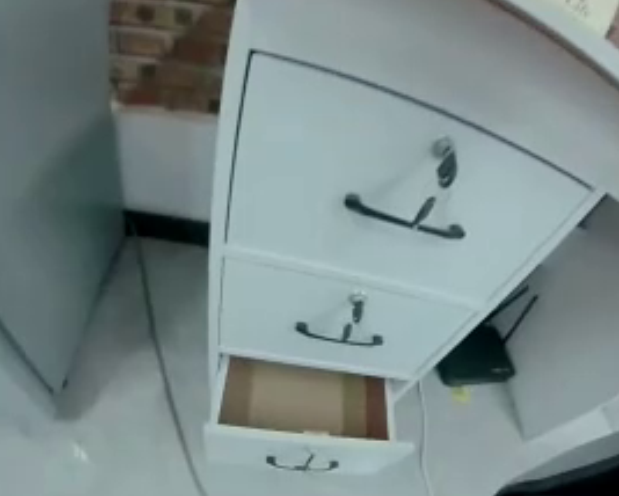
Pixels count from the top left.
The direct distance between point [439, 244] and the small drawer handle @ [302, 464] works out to 15.0 in.
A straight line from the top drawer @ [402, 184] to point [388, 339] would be 9.0 in long.
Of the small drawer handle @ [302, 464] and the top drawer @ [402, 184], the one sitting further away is the small drawer handle.
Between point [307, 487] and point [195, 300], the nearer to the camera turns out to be point [307, 487].
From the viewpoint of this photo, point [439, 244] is 12.6 in away.
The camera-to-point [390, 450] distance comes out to 16.8 in.
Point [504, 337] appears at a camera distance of 37.0 in.
